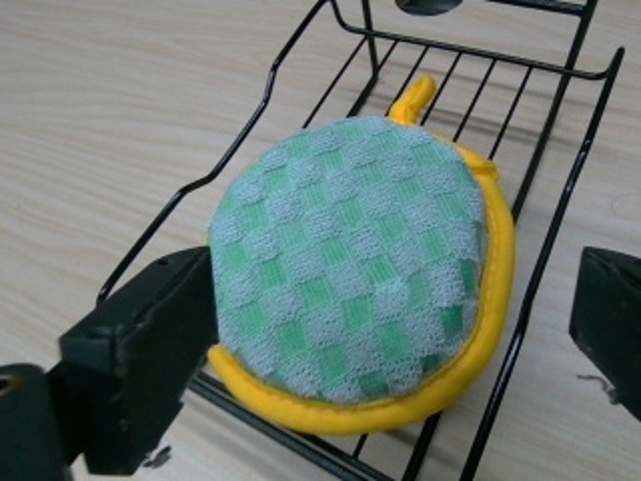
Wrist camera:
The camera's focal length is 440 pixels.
Q1. Do you think pixel <489, 133> or the sponge seen at <353, 271> is closer to the camera? Reply in plain English.
A1. Pretty sure it's the sponge seen at <353, 271>.

Q2. Pixel <277, 175> — depth? Reply in plain English.
A2. About 0.168 m from the camera.

Q3. what is the distance from camera to pixel <375, 201> minus the distance to pixel <69, 437>
Reply in plain English.
A3. That's about 0.087 m.

Q4. Does pixel <3, 121> appear closer to the camera than pixel <377, 317> in this picture? Answer yes or no.
A4. no

Q5. What's the straight distance from pixel <3, 121> over to pixel <277, 175>? Reply in plain English.
A5. My estimate is 0.283 m.

Q6. How far back from the lens is pixel <315, 37>? Reply in plain English.
A6. Its depth is about 0.300 m.

